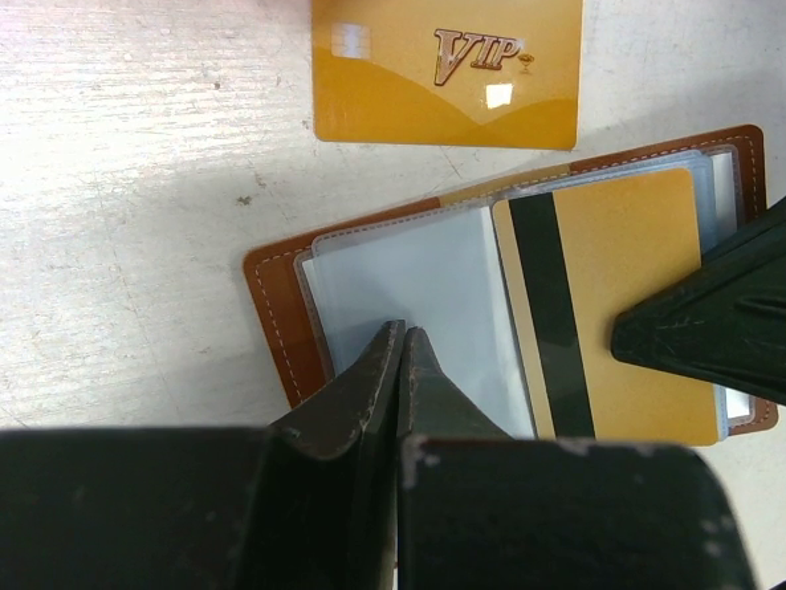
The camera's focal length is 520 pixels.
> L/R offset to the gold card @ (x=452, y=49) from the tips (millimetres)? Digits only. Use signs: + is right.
+13
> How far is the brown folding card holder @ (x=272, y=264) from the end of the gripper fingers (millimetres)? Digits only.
42
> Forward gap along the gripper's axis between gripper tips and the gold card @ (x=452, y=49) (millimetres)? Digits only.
64
